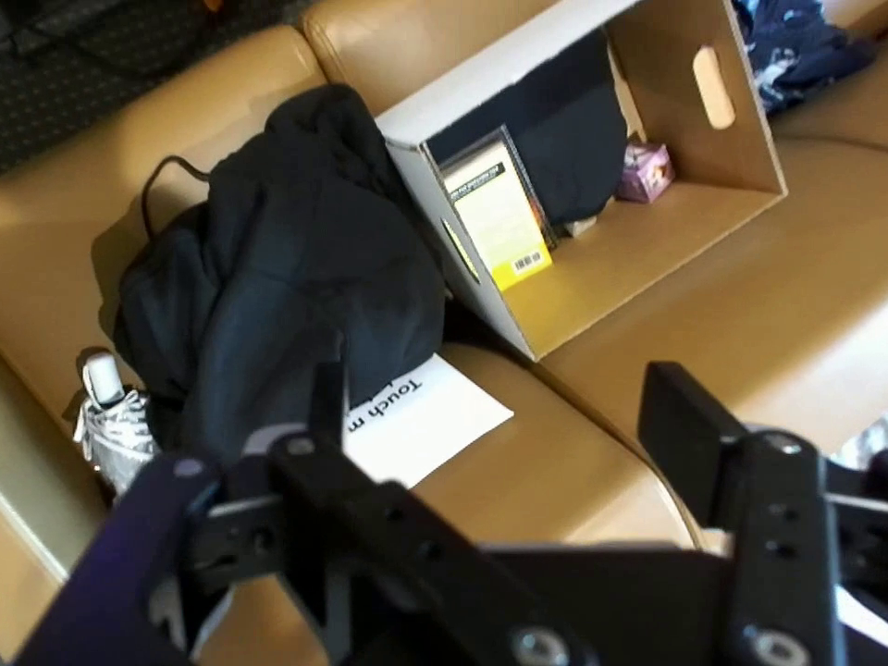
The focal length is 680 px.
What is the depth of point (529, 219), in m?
0.975
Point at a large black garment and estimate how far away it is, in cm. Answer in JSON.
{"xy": [283, 280], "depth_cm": 81.2}
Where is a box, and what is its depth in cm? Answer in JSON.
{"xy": [690, 104], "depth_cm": 90.5}
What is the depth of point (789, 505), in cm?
9.7
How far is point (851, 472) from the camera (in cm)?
12.3
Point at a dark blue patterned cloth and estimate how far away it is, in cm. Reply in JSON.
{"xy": [805, 54], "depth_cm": 113.9}
